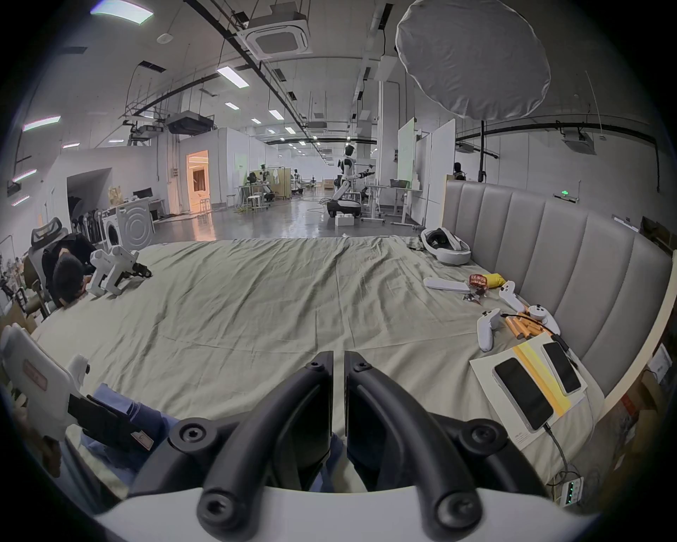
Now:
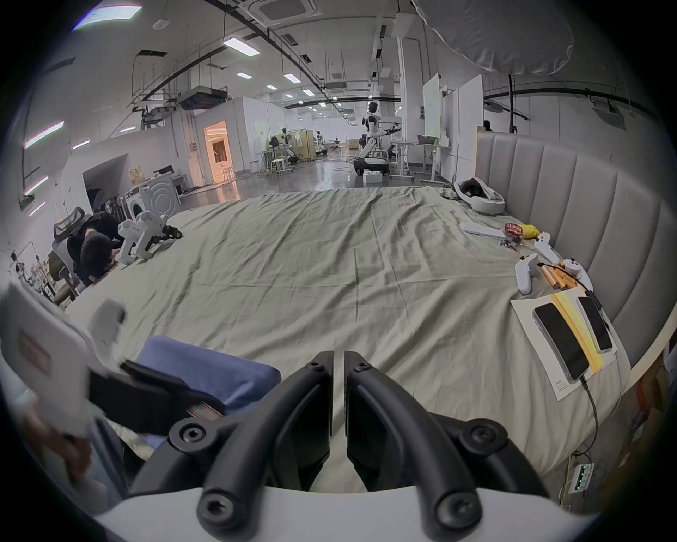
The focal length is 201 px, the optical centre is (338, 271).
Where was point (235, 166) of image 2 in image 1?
[212, 198]
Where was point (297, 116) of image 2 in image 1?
[277, 152]
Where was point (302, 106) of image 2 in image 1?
[283, 143]
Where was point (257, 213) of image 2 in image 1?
[225, 261]
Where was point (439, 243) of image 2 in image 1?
[400, 303]
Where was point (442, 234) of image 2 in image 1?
[405, 293]
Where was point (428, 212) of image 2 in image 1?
[393, 266]
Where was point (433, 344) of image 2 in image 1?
hidden
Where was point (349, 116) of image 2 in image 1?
[327, 156]
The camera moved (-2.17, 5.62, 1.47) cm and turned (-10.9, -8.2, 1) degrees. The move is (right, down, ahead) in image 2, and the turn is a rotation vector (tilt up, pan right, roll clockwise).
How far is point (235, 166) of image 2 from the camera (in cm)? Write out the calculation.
Match in image 1: (212, 198)
Lens distortion: too large to triangulate
Depth ≈ 580.9 cm
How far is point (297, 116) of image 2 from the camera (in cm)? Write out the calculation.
Match in image 1: (277, 152)
Lens distortion: too large to triangulate
Depth ≈ 558.6 cm
